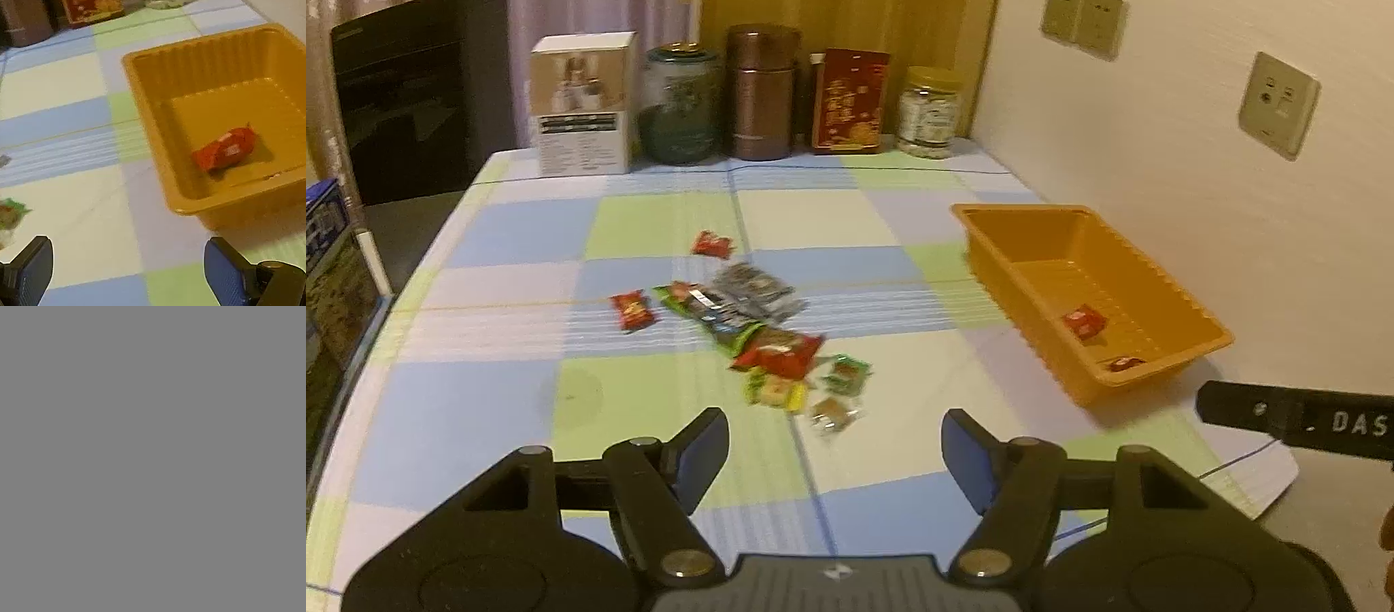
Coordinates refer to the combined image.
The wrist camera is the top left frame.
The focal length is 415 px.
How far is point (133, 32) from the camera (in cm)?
70.6
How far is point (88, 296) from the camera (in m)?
0.325
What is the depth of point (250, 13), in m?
0.688
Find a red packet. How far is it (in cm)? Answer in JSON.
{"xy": [227, 149], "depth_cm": 39.3}
